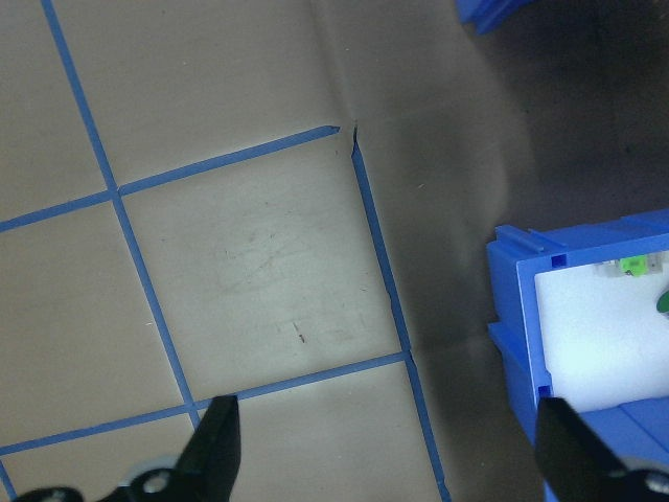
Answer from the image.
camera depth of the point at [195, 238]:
0.45 m
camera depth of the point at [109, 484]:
0.50 m
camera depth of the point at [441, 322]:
0.45 m
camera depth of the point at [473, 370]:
0.46 m
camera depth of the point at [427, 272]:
0.44 m
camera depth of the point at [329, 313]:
0.46 m
